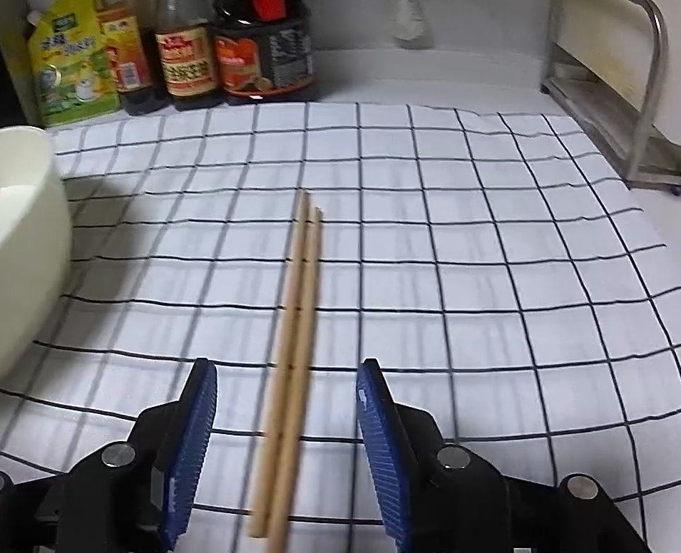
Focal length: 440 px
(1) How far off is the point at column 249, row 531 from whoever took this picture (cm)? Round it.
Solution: 16 centimeters
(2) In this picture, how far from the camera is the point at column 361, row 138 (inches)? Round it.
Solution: 14 inches
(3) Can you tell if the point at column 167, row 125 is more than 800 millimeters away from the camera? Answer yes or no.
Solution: no
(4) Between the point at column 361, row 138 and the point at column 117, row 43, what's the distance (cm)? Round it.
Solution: 29 centimeters
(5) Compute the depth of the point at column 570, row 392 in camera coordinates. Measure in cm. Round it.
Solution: 20 centimeters
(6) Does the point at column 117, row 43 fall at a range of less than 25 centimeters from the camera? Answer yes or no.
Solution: no
